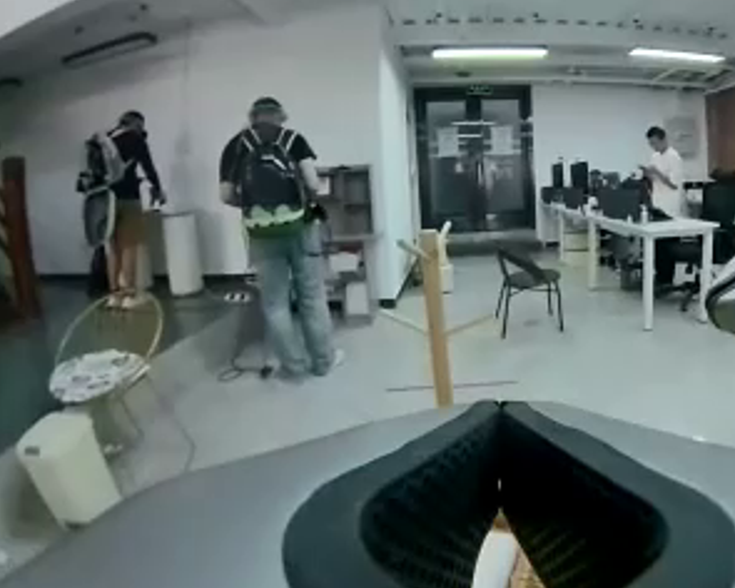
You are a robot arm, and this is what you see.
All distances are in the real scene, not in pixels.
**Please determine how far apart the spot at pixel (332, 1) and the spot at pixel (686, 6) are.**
3.51 m

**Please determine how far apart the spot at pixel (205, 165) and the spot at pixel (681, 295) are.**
4.64 m

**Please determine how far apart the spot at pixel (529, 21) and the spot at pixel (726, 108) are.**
3.49 m

